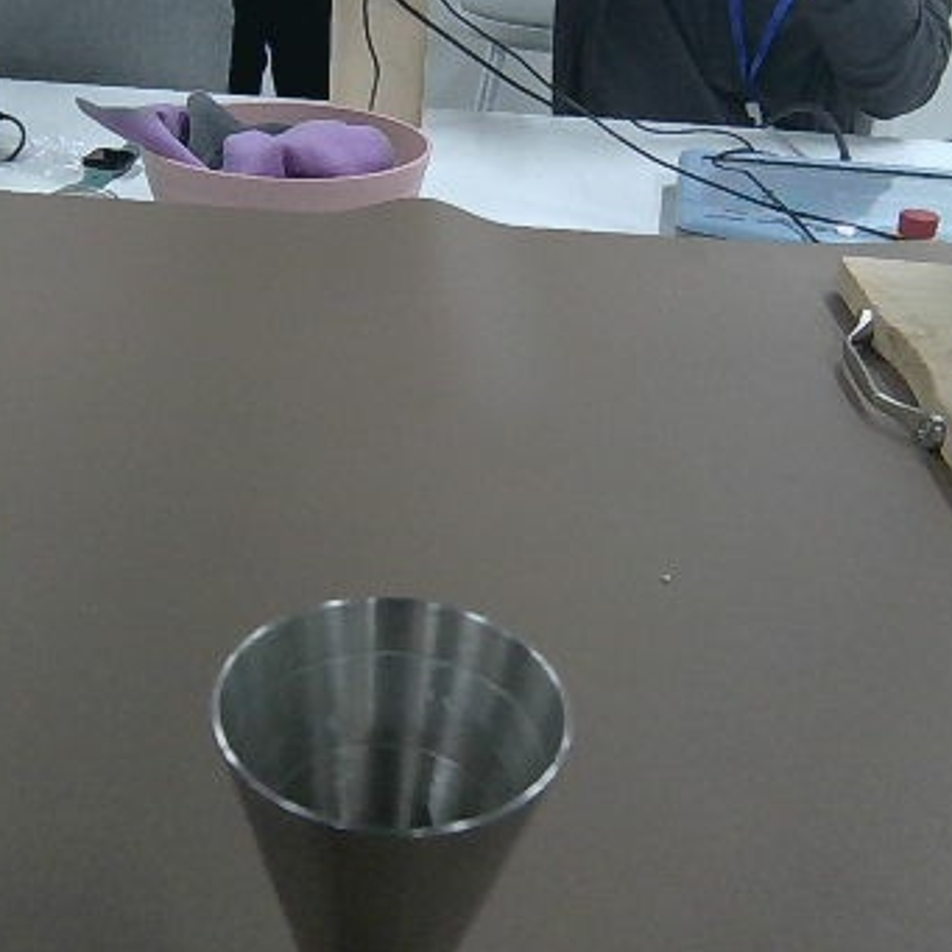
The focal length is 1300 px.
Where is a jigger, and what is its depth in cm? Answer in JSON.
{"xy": [389, 783], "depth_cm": 19.6}
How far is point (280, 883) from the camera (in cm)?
17.0
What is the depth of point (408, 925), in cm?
16.5
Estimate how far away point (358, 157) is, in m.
0.843
